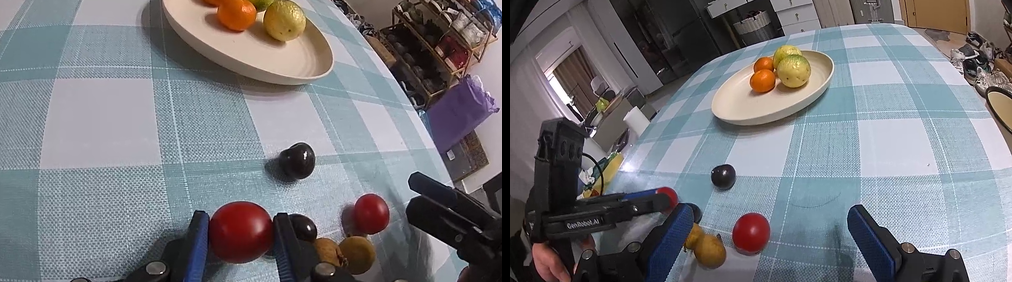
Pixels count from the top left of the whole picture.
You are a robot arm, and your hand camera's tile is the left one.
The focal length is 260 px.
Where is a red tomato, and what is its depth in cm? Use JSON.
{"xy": [240, 231], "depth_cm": 11.3}
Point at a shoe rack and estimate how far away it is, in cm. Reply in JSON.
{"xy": [446, 31], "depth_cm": 129.0}
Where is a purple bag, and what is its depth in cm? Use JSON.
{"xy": [459, 107], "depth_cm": 119.1}
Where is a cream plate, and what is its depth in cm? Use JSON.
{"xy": [290, 65], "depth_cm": 28.4}
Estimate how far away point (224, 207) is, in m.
0.124
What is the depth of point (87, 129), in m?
0.155
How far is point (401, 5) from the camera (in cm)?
148.8
